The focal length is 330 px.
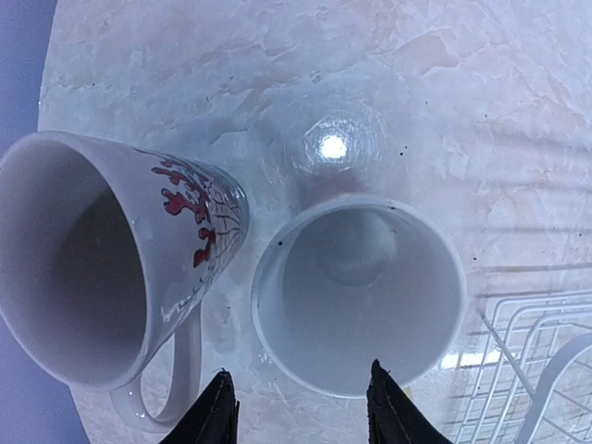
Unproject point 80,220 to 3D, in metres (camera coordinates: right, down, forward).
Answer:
(-0.108, -0.001, 0.139)

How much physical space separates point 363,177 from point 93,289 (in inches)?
6.73

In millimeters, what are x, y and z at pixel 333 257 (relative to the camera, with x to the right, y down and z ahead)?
(24, 23, 211)

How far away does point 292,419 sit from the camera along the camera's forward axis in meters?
0.24

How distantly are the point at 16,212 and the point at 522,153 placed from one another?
0.29 meters

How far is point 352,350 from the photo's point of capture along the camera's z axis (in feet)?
0.48

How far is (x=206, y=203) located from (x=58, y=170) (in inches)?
2.57

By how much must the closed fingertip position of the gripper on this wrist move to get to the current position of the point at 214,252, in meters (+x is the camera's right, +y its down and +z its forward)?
(-0.037, -0.038, 0.043)

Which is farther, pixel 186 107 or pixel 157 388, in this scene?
pixel 157 388

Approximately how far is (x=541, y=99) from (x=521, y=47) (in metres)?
0.04

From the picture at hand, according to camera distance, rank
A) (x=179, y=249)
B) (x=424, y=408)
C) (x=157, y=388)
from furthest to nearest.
(x=157, y=388) → (x=424, y=408) → (x=179, y=249)

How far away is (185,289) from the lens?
0.339 ft

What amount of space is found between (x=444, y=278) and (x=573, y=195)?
17.2 centimetres

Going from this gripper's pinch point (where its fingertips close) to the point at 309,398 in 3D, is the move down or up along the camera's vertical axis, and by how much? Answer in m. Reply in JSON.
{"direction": "down", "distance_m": 0.089}

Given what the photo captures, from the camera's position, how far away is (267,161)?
21.1 centimetres

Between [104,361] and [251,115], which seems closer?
[104,361]

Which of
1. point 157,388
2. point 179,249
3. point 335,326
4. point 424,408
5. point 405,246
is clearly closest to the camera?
point 179,249

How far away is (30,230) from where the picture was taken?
106 mm

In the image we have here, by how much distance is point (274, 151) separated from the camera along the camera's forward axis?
20.9 cm

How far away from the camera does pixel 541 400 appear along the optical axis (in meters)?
0.10

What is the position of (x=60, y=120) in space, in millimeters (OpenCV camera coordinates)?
(-206, -89, 223)

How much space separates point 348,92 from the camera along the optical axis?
7.81 inches

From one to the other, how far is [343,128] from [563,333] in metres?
0.25

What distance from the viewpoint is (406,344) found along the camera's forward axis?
0.13m

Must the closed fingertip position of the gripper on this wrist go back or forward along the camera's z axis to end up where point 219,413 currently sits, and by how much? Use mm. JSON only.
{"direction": "back", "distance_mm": 18}

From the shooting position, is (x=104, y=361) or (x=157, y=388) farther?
(x=157, y=388)

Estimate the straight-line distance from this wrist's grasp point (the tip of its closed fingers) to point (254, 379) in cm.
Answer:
16.4
